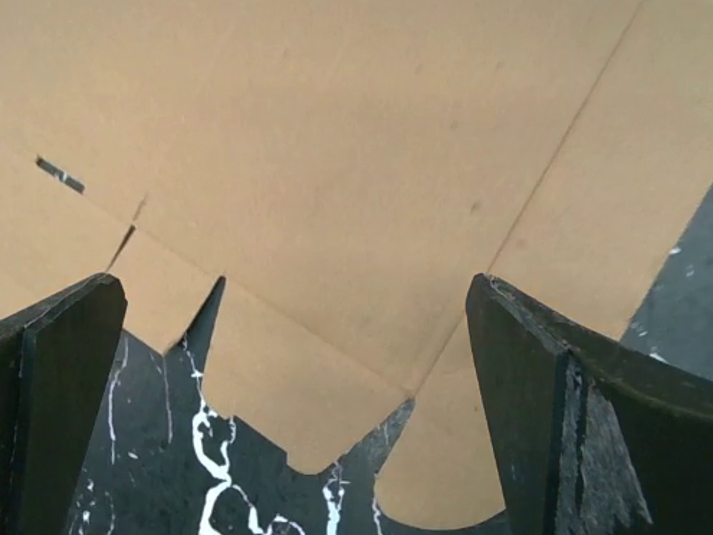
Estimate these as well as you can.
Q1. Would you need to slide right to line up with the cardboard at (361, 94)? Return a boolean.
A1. True

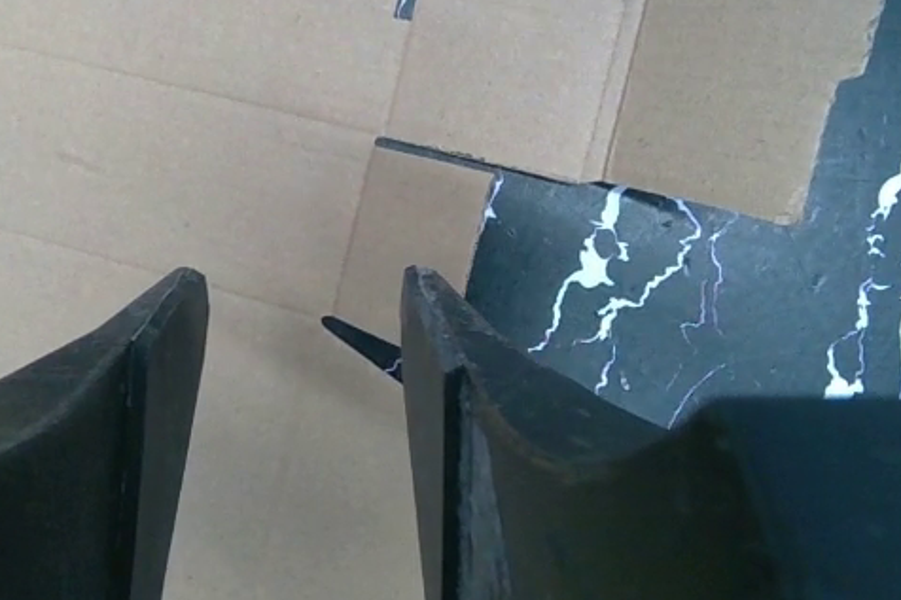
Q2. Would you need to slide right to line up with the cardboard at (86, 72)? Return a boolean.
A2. False

